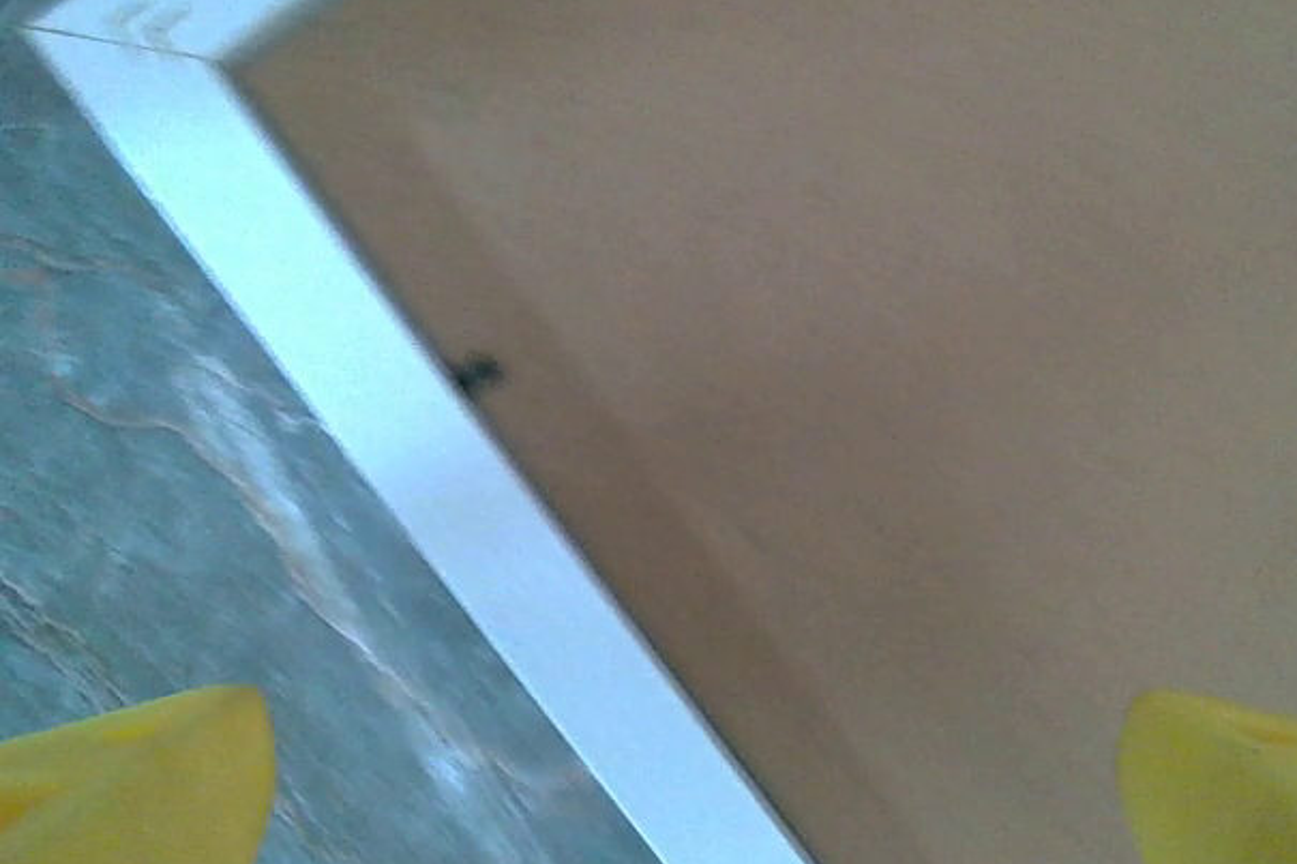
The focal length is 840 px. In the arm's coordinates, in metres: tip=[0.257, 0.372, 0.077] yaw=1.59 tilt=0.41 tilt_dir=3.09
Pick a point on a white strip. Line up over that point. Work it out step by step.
White strip: pixel (179, 127)
Going straight down, the gripper lands at: (688, 612)
Error right in the image: about -0.074 m
Error up in the image: about 0.076 m
Image right, in the arm's axes = (cos(yaw), sin(yaw)) = (cos(1.59), sin(1.59)) = (-0.019, 1.000)
Image up, in the arm's axes = (-sin(yaw), cos(yaw)) = (-1.000, -0.019)
Move = error right * image right + error up * image up = -0.074 * (-0.019, 1.000) + 0.076 * (-1.000, -0.019) = (-0.075, -0.075) m
Target = tip + move = (0.257, 0.372) + (-0.075, -0.075) = (0.182, 0.297) m
Distance to move = sqrt((-0.075)^2 + (-0.075)^2) = 0.106 m
Already lined up (within 0.02 m)? 0.106 >= 0.02, so no
